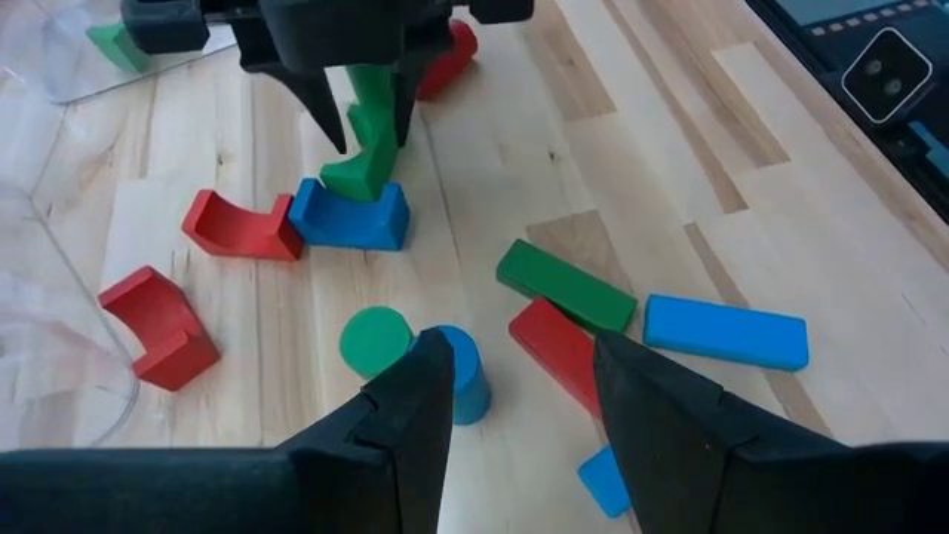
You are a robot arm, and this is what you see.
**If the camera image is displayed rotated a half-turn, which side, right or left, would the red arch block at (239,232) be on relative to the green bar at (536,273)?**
right

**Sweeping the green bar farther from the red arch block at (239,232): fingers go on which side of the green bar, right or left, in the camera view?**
left

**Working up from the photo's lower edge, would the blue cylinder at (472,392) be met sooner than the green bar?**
yes

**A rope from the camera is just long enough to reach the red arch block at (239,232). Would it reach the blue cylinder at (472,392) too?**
yes

